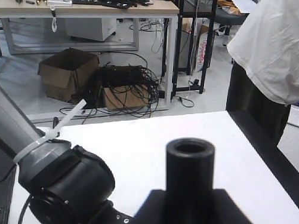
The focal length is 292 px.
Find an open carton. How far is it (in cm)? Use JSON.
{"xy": [66, 71], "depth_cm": 198.2}
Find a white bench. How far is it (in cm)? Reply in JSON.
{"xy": [135, 137], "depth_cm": 79.8}
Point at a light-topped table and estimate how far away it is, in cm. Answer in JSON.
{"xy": [87, 8], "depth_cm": 160.6}
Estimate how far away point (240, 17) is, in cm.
276.0
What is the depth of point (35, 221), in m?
0.569
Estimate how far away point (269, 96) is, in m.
0.992
